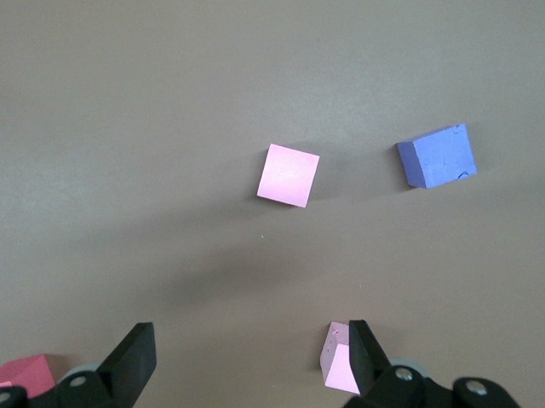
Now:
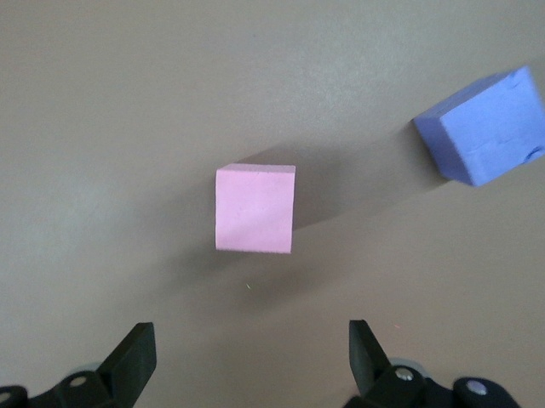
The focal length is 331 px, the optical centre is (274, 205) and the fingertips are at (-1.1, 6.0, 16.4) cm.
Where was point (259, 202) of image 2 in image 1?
[293, 170]
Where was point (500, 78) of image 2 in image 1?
[450, 126]
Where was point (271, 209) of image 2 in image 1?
[299, 176]
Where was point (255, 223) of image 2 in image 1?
[287, 183]
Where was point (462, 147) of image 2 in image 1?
[423, 162]
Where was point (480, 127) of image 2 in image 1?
[434, 152]
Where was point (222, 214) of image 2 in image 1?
[267, 173]
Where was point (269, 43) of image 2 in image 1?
[315, 74]
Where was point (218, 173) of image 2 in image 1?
[271, 146]
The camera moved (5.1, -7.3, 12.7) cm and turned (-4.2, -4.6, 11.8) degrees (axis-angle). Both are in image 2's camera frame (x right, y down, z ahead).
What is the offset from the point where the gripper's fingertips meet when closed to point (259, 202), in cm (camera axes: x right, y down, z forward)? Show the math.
In image 1: (293, 170)
Lens distortion: small
Without the rotation = (293, 170) rotated by (4.2, 4.6, -11.8) degrees = (310, 139)
Shift in y = 139 - 202 = -63 px
Pixels from centre = 139 - 205 = -66 px
Depth = (focal length * move down - pixels from centre * move ahead) / shift = (331 * (-7.3) - (-66) * 12.7) / (-63) = (-2416.3 - (-838.2)) / (-63) = -1578.1 / (-63) = 25.0 cm
Right of the camera = (x - centre x) * depth / focal length = (259 - 274) * 25.0 / 331 = -1.1 cm
Down from the camera = (y - centre y) * depth / focal length = (202 - 205) * 25.0 / 331 = -0.2 cm
From the fingertips = (right, down, depth) - fingertips = (-1.1, -0.2, 25.0) - (-1.1, 6.0, 16.4) = (0.0, -6.2, 8.6) cm
Would closing now pinch that exact spot? no
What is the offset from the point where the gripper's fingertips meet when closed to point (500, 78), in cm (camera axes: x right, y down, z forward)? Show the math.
In image 1: (450, 126)
Lens distortion: small
Without the rotation = (450, 126) rotated by (4.2, 4.6, -11.8) degrees = (466, 56)
Shift in x = 466 - 500 = -34 px
Pixels from centre = 466 - 274 = 192 px
Depth = (focal length * move right - pixels from centre * move ahead) / shift = (331 * 5.1 - 192 * 12.7) / (-34) = (1688.1 - 2438.4) / (-34) = -750.3 / (-34) = 22.1 cm
Right of the camera ≈ 15.3 cm
Down from the camera ≈ -8.6 cm
From the fingertips = (right, down, depth) - fingertips = (15.3, -8.6, 22.1) - (-1.1, 6.0, 16.4) = (16.4, -14.6, 5.7) cm
Would closing now pinch that exact spot? no
